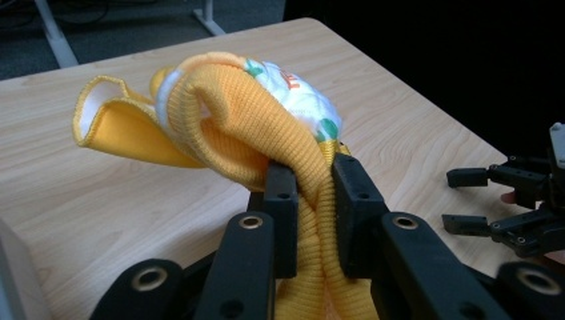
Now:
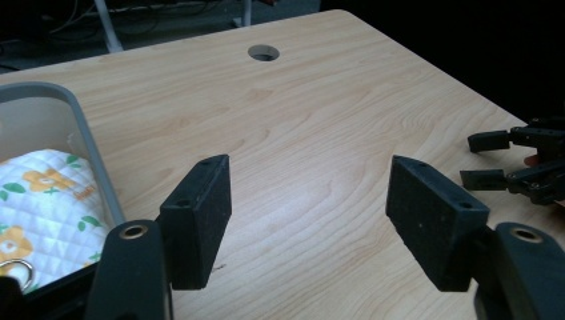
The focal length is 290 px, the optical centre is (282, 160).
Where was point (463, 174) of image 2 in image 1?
[445, 218]
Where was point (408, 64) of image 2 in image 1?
[382, 84]
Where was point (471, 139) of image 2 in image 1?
[449, 174]
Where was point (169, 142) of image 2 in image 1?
[116, 194]
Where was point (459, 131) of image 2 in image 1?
[436, 162]
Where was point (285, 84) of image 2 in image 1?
hidden
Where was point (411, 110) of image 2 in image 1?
[388, 138]
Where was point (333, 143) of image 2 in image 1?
hidden
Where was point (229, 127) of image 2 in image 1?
[190, 170]
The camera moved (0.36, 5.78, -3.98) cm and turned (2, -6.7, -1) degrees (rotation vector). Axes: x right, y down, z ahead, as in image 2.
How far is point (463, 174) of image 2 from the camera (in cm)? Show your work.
Match in image 1: (445, 218)
Lens distortion: small
Corrected for the turn = (445, 218) rotated by (-2, 6.7, 1) degrees = (493, 237)
Disparity in y = 237 - 174 = 63 px
Pixels from centre = 237 - 160 = 77 px
Depth = (focal length × move down - pixels from centre × move ahead) / disparity = (290 × 5.78 - 77 × (-3.98)) / 63 = (1676.2 - (-306.46)) / 63 = 1982.66 / 63 = 31.5 cm
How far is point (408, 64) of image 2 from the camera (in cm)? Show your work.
Match in image 1: (382, 84)
Lens distortion: small
Corrected for the turn = (382, 84) rotated by (-2, 6.7, 1) degrees = (422, 93)
Disparity in y = 93 - 64 = 29 px
Pixels from centre = 93 - 160 = -67 px
Depth = (focal length × move down - pixels from centre × move ahead) / disparity = (290 × 5.78 - (-67) × (-3.98)) / 29 = (1676.2 - 266.66) / 29 = 1409.54 / 29 = 48.6 cm
